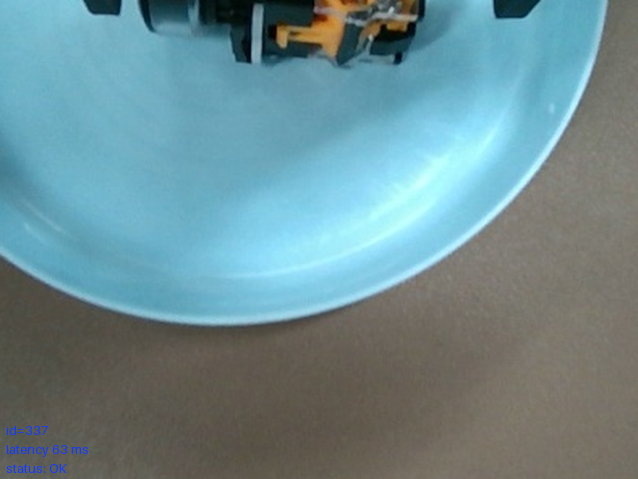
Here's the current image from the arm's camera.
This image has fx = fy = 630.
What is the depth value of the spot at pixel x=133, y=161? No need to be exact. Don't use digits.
One hundred fifty-five millimetres
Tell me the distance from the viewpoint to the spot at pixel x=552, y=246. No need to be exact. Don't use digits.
One hundred sixty-four millimetres
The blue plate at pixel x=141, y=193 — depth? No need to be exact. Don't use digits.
One hundred fifty-three millimetres
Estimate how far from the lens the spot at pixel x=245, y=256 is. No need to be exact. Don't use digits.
One hundred forty-nine millimetres
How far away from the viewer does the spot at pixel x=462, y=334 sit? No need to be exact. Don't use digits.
One hundred sixty-one millimetres
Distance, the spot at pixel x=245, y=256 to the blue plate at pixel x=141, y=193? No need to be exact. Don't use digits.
Thirty-one millimetres
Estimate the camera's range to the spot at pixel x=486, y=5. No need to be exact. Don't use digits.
One hundred sixty-one millimetres
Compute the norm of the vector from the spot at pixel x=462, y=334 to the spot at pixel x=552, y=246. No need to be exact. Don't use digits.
Thirty-two millimetres
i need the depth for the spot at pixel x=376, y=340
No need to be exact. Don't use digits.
One hundred sixty-one millimetres
